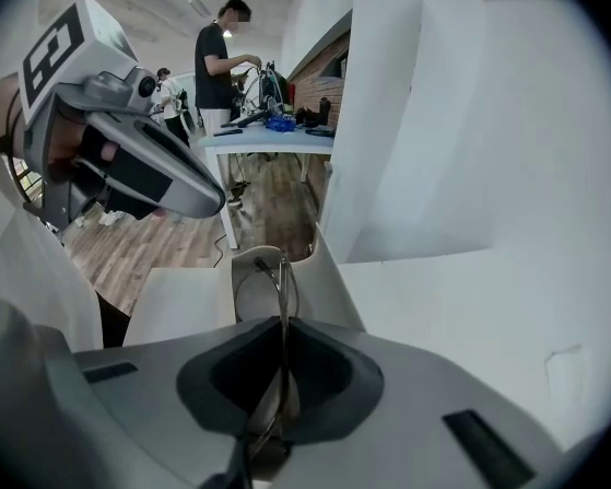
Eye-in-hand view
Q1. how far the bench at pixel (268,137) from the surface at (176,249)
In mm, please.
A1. around 1076 mm

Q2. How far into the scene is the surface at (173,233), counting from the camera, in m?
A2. around 1.167 m

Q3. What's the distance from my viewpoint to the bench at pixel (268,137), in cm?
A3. around 67.7 cm

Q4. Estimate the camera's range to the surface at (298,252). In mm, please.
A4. around 1228 mm

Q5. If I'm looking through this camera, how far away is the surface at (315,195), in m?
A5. around 1.657 m

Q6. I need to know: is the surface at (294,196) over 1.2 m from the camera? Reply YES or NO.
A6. YES

